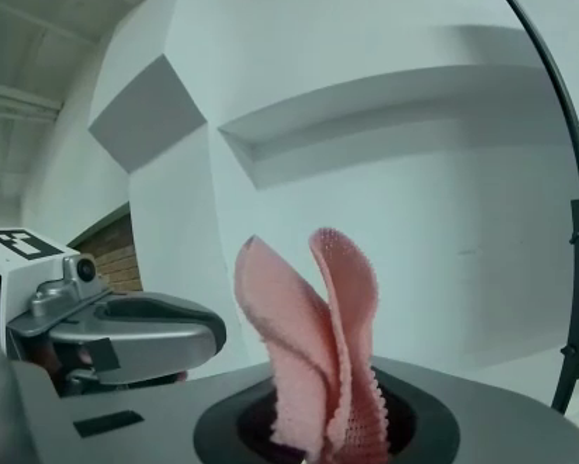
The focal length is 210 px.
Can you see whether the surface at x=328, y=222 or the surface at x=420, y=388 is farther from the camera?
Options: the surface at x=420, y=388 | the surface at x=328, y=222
the surface at x=328, y=222
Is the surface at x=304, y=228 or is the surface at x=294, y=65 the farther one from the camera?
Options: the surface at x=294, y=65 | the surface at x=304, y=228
the surface at x=304, y=228
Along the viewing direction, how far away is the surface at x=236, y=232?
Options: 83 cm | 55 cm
55 cm
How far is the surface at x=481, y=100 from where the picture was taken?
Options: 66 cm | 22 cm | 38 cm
38 cm
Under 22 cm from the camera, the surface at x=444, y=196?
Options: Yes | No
No
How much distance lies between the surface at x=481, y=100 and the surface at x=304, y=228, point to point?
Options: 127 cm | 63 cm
63 cm
